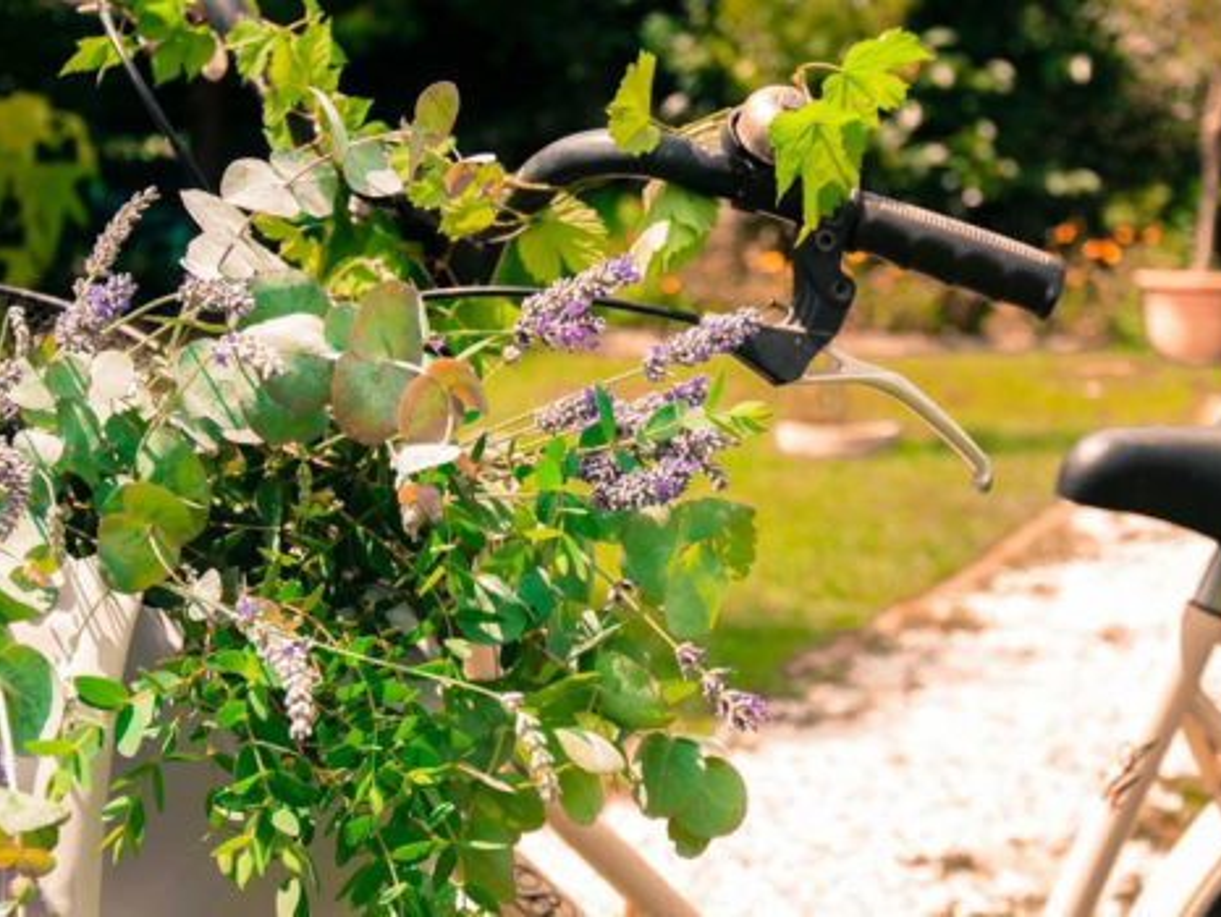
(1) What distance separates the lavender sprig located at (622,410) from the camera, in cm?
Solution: 122.5 cm
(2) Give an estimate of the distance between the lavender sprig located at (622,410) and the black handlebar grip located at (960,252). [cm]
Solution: 26.2 cm
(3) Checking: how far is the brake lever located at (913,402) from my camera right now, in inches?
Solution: 55.4 in
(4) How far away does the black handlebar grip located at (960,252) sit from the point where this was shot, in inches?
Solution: 55.2 in
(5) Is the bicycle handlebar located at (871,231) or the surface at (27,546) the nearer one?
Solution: the surface at (27,546)
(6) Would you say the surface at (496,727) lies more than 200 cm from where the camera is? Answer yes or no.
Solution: no
